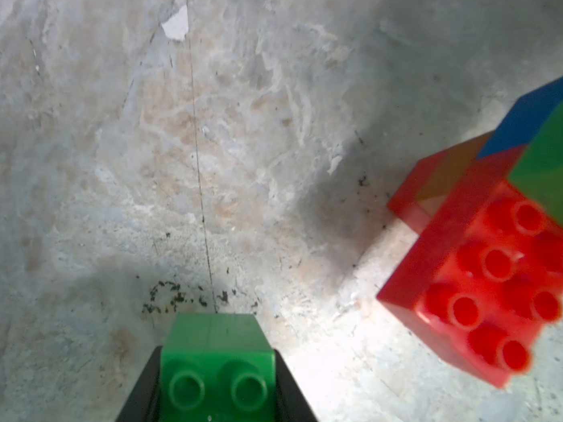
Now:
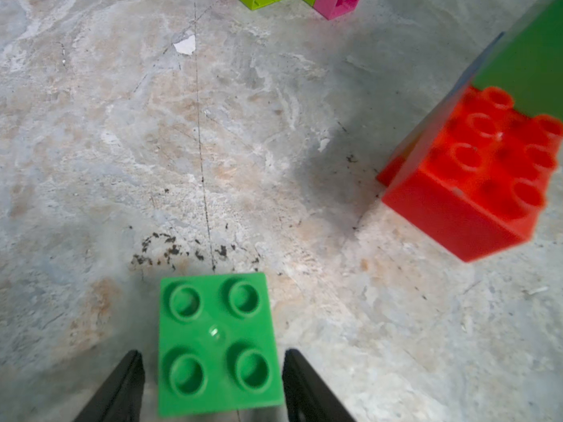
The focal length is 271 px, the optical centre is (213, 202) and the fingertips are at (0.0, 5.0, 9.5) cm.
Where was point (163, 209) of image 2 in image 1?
[166, 256]
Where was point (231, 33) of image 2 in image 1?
out of view
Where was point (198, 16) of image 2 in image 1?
out of view
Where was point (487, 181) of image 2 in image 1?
[486, 323]
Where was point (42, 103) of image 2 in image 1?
[27, 133]
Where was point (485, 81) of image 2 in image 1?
[521, 184]
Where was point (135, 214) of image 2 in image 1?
[140, 262]
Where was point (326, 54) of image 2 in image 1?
[354, 20]
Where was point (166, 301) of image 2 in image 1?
[167, 389]
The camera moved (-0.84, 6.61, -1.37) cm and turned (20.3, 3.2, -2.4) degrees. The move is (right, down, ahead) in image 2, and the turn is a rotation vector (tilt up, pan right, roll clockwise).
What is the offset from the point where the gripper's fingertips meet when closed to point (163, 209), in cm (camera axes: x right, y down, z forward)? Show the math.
Same point in image 1: (166, 256)
Lens distortion: small
With the camera's turn undone = (166, 256) rotated by (-20.3, -3.2, 2.4) degrees = (137, 367)
Parallax in y = 367 - 209 = 158 px
Pixels from centre = 367 - 202 = 165 px
Depth = (focal length × move down - pixels from centre × move ahead) / parallax = (271 × 6.61 - 165 × (-1.37)) / 158 = (1791.31 - (-226.05)) / 158 = 2017.36 / 158 = 12.8 cm
Right of the camera = (x - centre x) × depth / focal length = (163 - 213) × 12.8 / 271 = -2.4 cm
Down from the camera = (y - centre y) × depth / focal length = (209 - 202) × 12.8 / 271 = 0.3 cm
Offset = (right, down, depth) - fingertips = (-2.4, 0.3, 12.8) - (0.0, 5.0, 9.5) = (-2.4, -4.7, 3.3) cm
Would closing now pinch that exact spot? no
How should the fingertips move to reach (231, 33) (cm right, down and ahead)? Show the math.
Same point in image 1: out of view, so can't triangulate
Depth ≈ 19.8 cm
Right of the camera ≈ 1.3 cm
Down from the camera ≈ -11.6 cm
Offset = (right, down, depth) - fingertips = (1.3, -11.6, 19.8) - (0.0, 5.0, 9.5) = (1.3, -16.6, 10.3) cm
Would closing now pinch that exact spot? no
